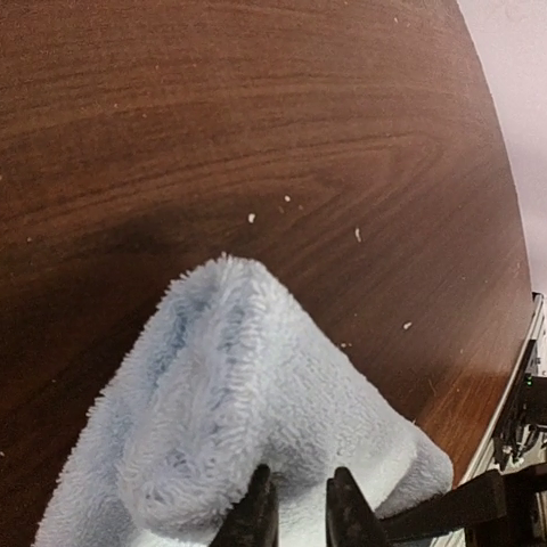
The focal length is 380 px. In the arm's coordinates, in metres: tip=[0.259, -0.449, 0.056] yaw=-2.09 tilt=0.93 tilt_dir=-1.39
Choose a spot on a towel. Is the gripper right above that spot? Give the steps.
Towel: pixel (231, 384)
Going straight down, the gripper lands at: (302, 483)
Error right in the image ≈ -0.023 m
Error up in the image ≈ 0.030 m
Image right, in the arm's axes = (cos(yaw), sin(yaw)) = (cos(-2.09), sin(-2.09)) = (-0.496, -0.868)
Image up, in the arm's axes = (-sin(yaw), cos(yaw)) = (0.868, -0.496)
Move = error right * image right + error up * image up = -0.023 * (-0.496, -0.868) + 0.030 * (0.868, -0.496) = (0.037, 0.005) m
New position = tip + move = (0.259, -0.449) + (0.037, 0.005) = (0.296, -0.444) m
Distance to move = sqrt(0.037^2 + 0.005^2) = 0.037 m
Lined up (within 0.02 m)? 0.037 >= 0.02, so no
